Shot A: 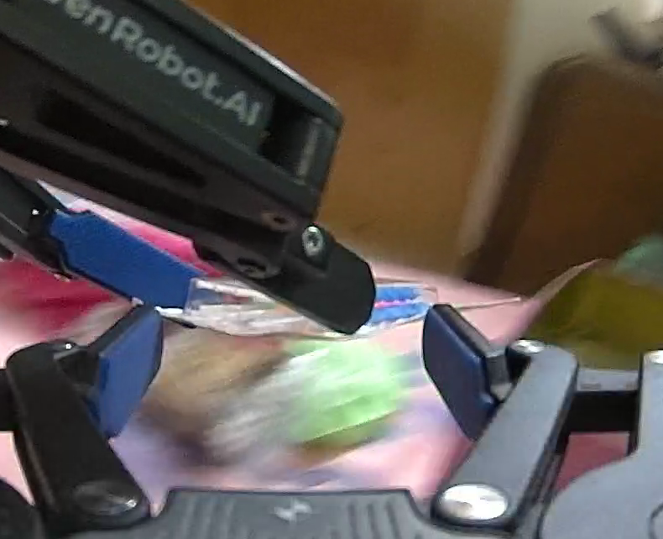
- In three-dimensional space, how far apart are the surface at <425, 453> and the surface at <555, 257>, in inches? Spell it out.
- Fifteen inches.
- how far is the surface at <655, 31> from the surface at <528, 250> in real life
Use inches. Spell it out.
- Eleven inches.
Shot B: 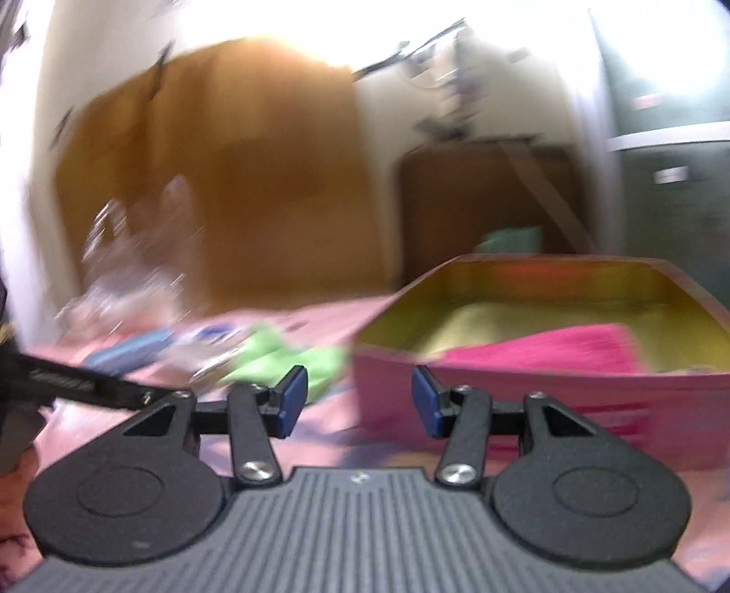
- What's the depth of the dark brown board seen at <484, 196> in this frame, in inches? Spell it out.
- Twenty-one inches.
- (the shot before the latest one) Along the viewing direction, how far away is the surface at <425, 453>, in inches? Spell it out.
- Thirteen inches.
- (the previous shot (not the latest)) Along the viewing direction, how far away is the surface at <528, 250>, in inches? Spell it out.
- Twenty-five inches.
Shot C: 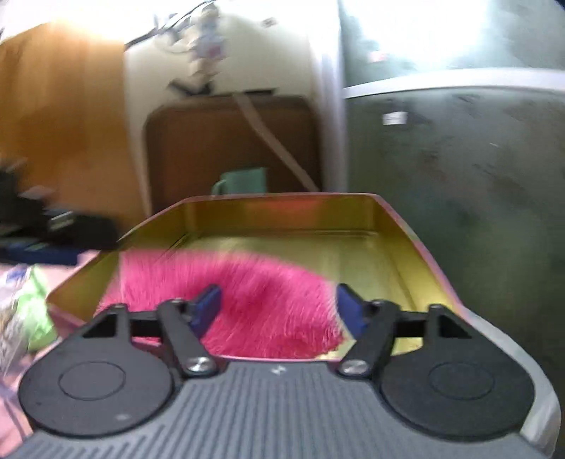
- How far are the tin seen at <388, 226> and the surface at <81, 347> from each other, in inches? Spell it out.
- Twelve inches.
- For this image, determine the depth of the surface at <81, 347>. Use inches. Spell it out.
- Two inches.
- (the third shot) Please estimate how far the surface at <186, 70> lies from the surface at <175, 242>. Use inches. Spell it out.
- Thirteen inches.
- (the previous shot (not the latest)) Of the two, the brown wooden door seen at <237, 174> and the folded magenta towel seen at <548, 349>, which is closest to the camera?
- The folded magenta towel.
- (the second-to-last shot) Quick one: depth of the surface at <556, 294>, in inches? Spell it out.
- Sixteen inches.
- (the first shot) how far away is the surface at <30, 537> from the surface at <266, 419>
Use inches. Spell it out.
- Nine inches.
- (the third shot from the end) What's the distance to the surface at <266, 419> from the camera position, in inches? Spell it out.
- Eleven inches.
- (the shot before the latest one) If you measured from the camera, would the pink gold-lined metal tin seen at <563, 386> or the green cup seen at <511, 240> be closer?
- The pink gold-lined metal tin.
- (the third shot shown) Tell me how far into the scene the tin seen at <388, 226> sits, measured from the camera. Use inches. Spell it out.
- Twelve inches.
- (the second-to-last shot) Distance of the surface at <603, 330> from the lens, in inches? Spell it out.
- Ten inches.
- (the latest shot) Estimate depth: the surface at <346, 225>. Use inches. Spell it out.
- Fifteen inches.
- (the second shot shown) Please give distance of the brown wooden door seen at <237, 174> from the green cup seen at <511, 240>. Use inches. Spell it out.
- Nineteen inches.
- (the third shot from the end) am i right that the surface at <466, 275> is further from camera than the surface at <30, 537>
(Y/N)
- Y.
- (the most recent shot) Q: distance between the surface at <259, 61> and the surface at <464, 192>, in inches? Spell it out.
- Eighteen inches.
